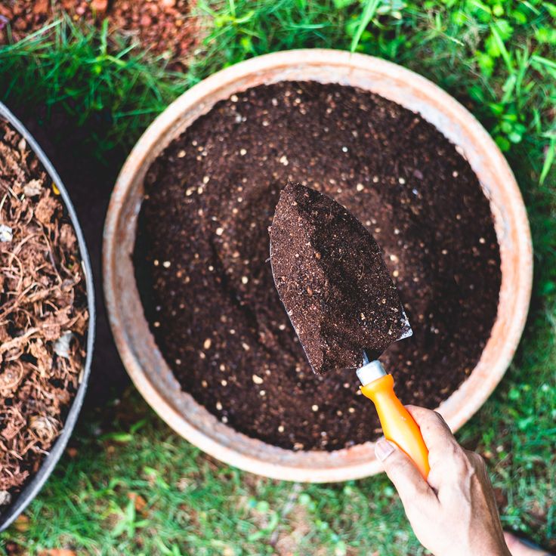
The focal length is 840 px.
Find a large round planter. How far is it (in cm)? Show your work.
Pixel: (134, 313)
Edges: (137, 385), (481, 128)
Apparent span = sqrt((481 - 137)**2 + (385 - 128)**2) = 429 px
True span ~ 40.5 cm
Depth = focal length * true span / apparent span = 840 * 40.5 / 429 = 79.3 cm
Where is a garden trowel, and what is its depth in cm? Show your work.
Pixel: (341, 301)
Edges: (289, 183), (425, 477)
Apparent span = sqrt((425 - 289)**2 + (477 - 183)**2) = 324 px
True span ~ 26.1 cm
Depth = focal length * true span / apparent span = 840 * 26.1 / 324 = 67.7 cm
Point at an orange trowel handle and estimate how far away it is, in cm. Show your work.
Pixel: (397, 421)
Edges: (373, 380), (427, 474)
Apparent span = sqrt((427 - 373)**2 + (474 - 380)**2) = 108 px
True span ~ 8.4 cm
Depth = focal length * true span / apparent span = 840 * 8.4 / 108 = 65.3 cm
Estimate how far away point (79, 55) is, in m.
0.839
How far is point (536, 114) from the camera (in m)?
0.854
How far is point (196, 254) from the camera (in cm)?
78.9
